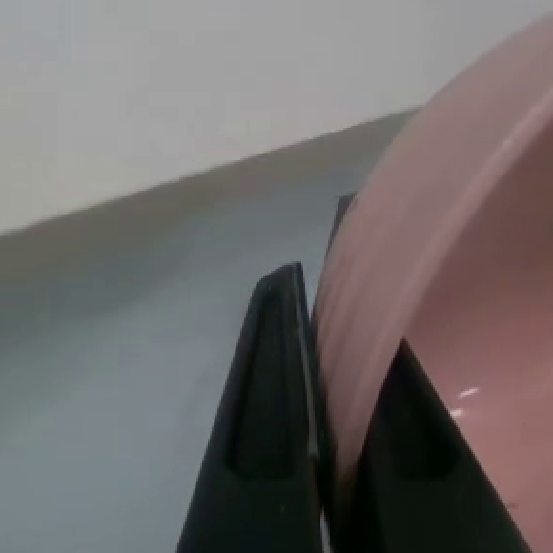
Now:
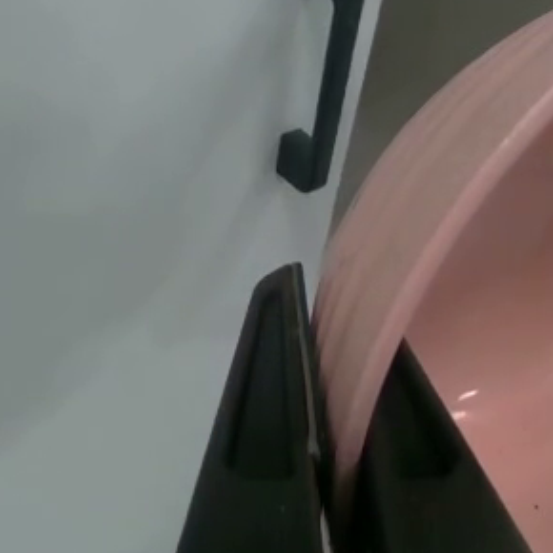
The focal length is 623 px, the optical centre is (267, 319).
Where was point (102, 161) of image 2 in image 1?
[122, 377]
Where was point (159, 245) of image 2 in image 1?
[156, 405]
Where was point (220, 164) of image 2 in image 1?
[195, 361]
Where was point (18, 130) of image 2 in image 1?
[77, 376]
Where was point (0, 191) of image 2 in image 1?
[64, 402]
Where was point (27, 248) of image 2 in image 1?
[76, 423]
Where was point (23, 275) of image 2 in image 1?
[72, 435]
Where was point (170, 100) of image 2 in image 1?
[163, 343]
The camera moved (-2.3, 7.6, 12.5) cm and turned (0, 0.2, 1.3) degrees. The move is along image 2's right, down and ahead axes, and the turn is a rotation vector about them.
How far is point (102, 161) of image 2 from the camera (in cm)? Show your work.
Match in image 1: (122, 377)
Lens distortion: small
Corrected for the turn = (122, 377) rotated by (0, -0.2, -1.3) degrees = (121, 380)
Disparity in y = 380 − 161 = 219 px
Pixels from centre = 380 − 319 = 61 px
Depth = (focal length × move down − pixels from centre × move ahead) / disparity = (623 × 7.6 − 61 × 12.5) / 219 = (4734.8 − 762.5) / 219 = 3972.3 / 219 = 18.1 cm
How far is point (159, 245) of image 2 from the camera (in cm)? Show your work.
Match in image 1: (156, 405)
Lens distortion: small
Corrected for the turn = (156, 405) rotated by (0, -0.2, -1.3) degrees = (156, 408)
Disparity in y = 408 − 245 = 163 px
Pixels from centre = 408 − 319 = 89 px
Depth = (focal length × move down − pixels from centre × move ahead) / disparity = (623 × 7.6 − 89 × 12.5) / 163 = (4734.8 − 1112.5) / 163 = 3622.3 / 163 = 22.2 cm
